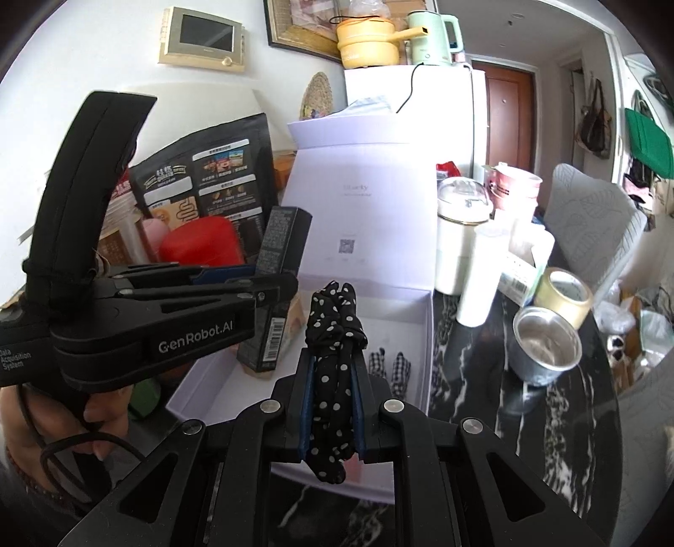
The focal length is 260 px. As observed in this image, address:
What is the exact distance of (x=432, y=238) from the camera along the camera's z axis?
295 millimetres

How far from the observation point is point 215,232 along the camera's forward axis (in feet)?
0.87

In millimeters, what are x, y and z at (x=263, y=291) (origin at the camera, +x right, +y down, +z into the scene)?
(-38, 2, 142)

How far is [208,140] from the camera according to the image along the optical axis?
294 millimetres

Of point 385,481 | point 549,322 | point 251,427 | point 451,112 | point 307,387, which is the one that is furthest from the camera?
point 451,112

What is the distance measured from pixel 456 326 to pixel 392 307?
9.4 cm

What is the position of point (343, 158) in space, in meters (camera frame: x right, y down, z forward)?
(0.018, -0.195, 0.360)

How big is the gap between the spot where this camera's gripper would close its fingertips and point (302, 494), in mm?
153

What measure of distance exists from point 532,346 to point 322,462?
308 millimetres

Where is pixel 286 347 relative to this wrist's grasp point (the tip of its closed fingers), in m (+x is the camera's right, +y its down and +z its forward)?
(-0.055, 0.035, 0.172)

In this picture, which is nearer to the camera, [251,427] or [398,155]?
[251,427]

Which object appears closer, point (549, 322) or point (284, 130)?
point (549, 322)

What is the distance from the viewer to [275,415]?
0.07 m

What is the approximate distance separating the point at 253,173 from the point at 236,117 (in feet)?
0.92

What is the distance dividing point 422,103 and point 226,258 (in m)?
0.82

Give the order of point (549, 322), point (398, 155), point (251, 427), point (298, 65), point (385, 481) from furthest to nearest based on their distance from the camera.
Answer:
point (298, 65) → point (398, 155) → point (549, 322) → point (385, 481) → point (251, 427)

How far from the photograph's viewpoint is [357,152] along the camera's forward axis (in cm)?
35.5

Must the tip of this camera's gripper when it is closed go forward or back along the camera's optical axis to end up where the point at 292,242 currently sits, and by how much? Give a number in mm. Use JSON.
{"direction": "forward", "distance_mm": 43}

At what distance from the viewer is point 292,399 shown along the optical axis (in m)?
0.08

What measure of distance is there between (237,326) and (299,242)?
0.09 meters

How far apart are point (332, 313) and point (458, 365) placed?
0.22 meters

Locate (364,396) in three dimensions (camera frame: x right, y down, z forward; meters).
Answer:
(0.011, 0.036, 0.080)

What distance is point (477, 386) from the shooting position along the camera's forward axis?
237 mm

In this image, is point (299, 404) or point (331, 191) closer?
point (299, 404)

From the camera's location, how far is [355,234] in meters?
0.32

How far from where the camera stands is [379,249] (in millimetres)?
311

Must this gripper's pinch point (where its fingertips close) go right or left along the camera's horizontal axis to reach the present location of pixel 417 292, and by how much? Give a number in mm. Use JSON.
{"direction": "right", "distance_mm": 99}
